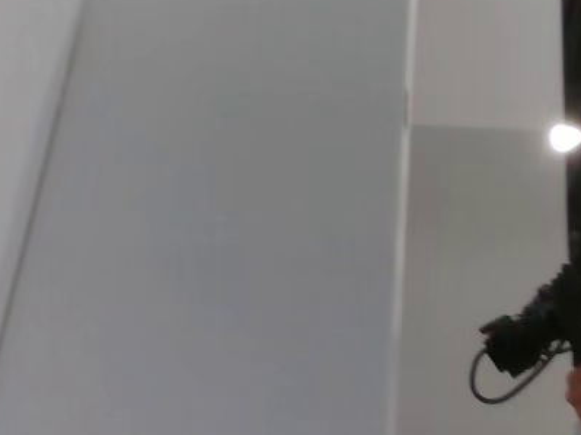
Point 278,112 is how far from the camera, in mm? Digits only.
942
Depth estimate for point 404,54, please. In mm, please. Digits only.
956
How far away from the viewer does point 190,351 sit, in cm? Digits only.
85
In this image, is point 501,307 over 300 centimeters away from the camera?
No
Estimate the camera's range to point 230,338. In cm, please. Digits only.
85
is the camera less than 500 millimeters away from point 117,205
No
